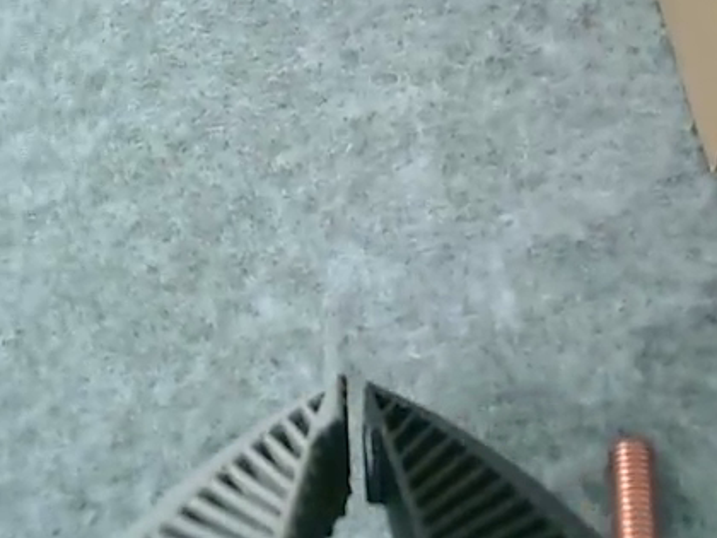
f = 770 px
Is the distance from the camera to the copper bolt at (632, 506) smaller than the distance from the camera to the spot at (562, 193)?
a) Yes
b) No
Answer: a
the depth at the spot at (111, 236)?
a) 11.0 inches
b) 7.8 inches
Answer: b
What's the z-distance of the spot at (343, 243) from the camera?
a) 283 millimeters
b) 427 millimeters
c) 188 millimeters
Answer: c
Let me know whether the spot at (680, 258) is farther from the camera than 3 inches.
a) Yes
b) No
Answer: a
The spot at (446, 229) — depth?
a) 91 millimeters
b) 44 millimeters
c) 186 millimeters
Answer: c
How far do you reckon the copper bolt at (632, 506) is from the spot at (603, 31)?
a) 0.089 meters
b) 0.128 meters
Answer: b
